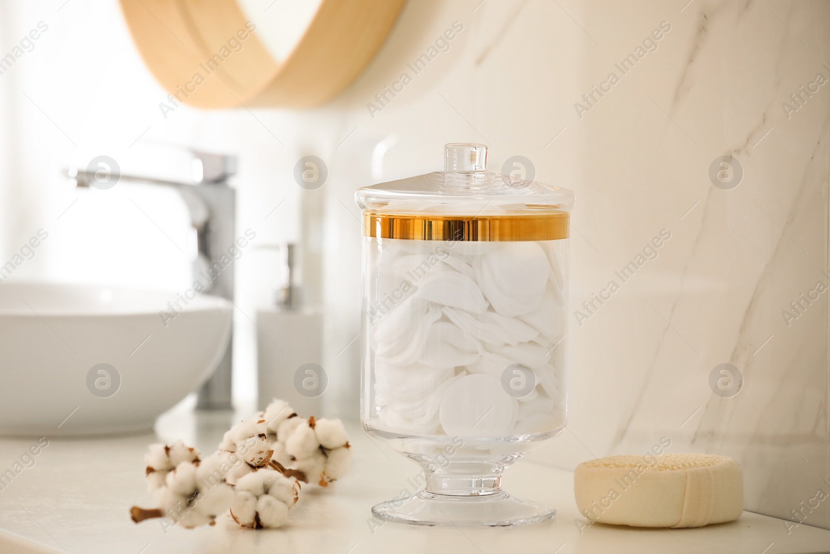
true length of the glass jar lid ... 125 mm
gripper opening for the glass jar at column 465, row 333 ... 114 mm
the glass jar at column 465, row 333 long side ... 218 mm
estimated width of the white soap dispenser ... 60 mm
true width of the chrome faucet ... 168 mm
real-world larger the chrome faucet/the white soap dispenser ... the chrome faucet
